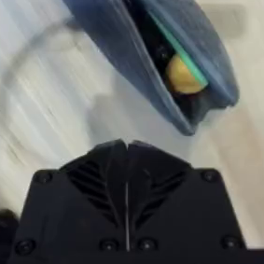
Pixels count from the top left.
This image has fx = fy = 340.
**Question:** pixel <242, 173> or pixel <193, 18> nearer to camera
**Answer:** Pixel <193, 18>.

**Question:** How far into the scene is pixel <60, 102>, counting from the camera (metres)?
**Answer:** 0.359m.

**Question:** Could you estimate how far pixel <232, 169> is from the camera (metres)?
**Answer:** 0.400m.

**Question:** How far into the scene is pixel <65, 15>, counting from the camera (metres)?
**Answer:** 0.328m.

